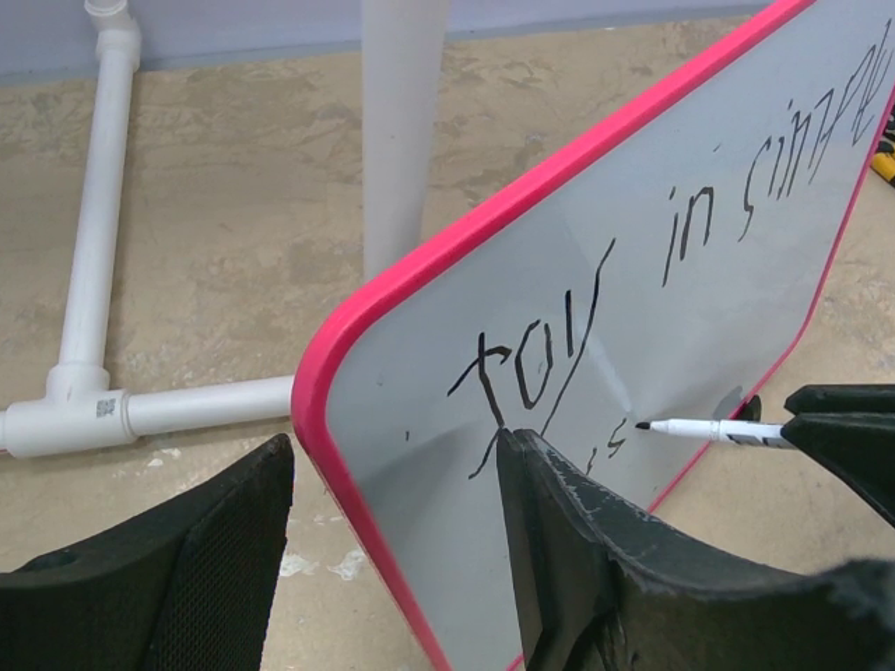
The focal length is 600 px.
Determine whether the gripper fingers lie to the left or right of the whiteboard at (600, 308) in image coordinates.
left
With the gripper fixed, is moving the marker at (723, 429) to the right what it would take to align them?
no
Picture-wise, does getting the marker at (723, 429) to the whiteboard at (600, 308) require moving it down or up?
up
